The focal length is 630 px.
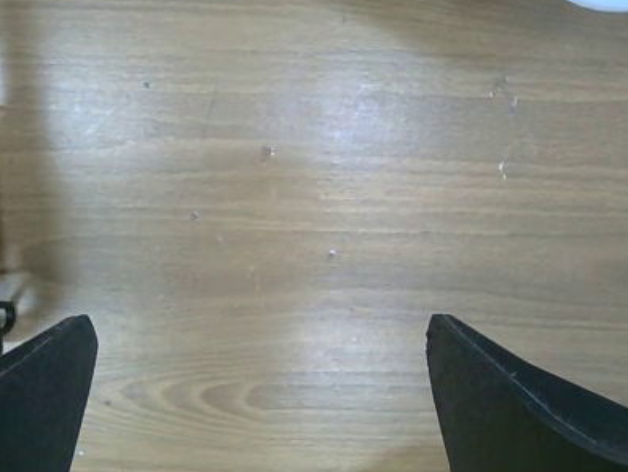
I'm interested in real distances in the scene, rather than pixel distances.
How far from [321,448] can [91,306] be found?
5.56 inches

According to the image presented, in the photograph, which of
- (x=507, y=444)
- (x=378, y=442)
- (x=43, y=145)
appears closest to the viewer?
(x=507, y=444)

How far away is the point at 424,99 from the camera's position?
0.31 m

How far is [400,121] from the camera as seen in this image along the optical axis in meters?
0.31

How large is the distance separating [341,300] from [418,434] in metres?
0.08

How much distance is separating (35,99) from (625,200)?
299 mm

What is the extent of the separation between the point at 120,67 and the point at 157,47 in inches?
0.81

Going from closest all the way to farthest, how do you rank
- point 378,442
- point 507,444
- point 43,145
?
1. point 507,444
2. point 43,145
3. point 378,442

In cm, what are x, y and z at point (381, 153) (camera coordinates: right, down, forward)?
(3.3, -4.0, 31.3)

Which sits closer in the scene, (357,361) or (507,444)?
(507,444)

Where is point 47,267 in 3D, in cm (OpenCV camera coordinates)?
(-13.5, 1.6, 31.0)

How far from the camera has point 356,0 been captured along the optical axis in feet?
1.00

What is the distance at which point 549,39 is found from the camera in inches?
12.25

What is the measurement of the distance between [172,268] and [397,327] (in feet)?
0.39

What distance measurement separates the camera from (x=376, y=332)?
32.4 cm

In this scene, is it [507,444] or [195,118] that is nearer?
[507,444]

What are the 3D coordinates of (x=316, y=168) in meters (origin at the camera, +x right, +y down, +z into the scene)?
(0.001, -0.033, 0.312)

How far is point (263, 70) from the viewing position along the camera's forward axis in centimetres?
30.5

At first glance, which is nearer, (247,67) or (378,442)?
(247,67)

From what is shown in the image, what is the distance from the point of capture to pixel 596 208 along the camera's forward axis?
1.060ft

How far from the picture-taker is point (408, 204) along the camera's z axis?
31.7 cm

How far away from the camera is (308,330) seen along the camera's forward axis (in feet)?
1.06

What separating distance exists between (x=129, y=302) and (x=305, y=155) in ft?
0.38
